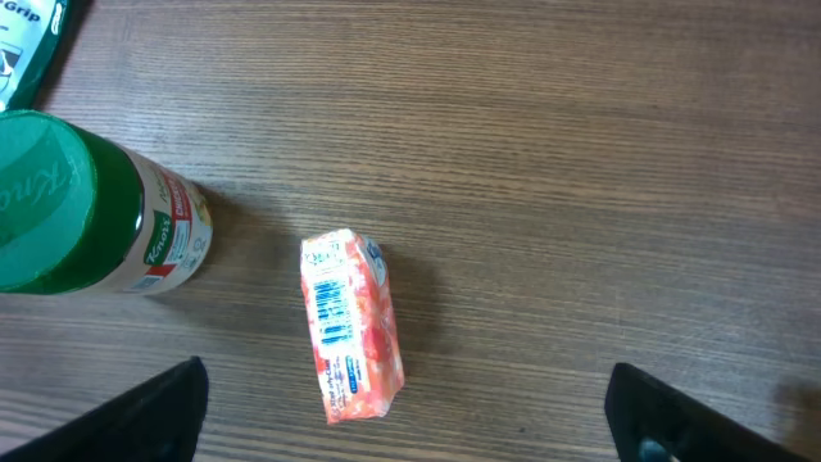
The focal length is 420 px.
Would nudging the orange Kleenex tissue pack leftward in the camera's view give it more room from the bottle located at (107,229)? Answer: No
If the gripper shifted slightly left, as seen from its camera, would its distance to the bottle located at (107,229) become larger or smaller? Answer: Smaller
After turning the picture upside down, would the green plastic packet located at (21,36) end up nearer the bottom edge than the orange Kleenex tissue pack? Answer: Yes
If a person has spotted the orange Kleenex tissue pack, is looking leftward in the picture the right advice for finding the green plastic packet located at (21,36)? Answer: Yes
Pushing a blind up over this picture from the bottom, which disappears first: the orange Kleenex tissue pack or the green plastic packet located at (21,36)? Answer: The orange Kleenex tissue pack
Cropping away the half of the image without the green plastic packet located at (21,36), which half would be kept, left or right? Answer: Left
